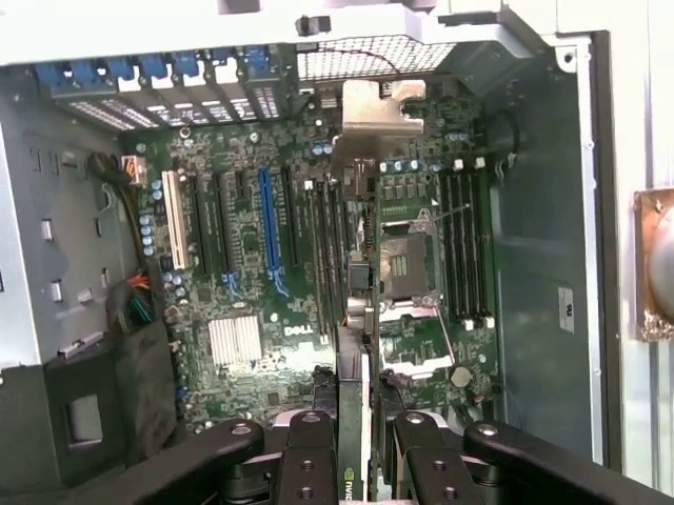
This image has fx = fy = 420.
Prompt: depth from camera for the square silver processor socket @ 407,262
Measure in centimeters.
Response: 38.8 cm.

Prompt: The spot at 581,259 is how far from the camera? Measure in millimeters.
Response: Maybe 251 mm.

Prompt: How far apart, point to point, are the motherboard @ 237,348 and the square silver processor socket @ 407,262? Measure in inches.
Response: Just about 6.9 in.

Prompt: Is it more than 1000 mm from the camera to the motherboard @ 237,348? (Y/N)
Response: N

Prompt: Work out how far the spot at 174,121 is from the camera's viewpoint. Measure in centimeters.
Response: Approximately 34.5 cm.

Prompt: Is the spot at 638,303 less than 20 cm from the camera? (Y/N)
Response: N

